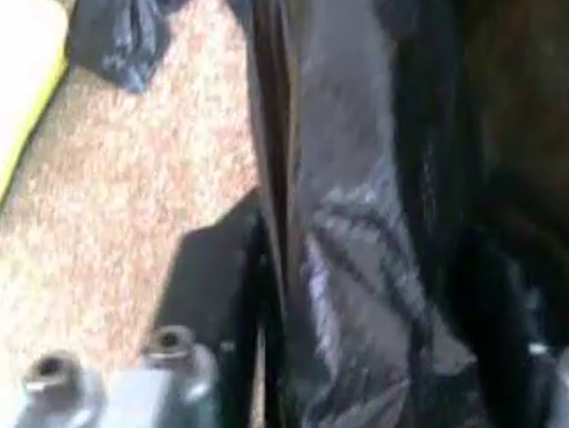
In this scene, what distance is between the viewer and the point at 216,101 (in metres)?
0.364

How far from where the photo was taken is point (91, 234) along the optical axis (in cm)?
34.5

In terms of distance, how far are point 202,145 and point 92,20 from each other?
0.086m

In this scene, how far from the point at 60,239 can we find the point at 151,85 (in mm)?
88

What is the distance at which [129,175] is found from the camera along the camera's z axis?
352 mm

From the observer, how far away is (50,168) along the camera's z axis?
1.148ft

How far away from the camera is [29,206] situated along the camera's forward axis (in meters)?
0.345

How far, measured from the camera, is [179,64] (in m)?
0.366

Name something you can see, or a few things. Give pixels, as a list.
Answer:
- bag [363, 313]

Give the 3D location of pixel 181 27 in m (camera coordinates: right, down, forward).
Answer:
(-0.065, -0.088, 0.370)

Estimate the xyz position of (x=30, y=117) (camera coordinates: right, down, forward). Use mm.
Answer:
(-145, -41, 337)

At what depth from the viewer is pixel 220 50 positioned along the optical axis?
370 mm

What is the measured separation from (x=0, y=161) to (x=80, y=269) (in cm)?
6.2

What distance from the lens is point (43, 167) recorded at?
350 millimetres
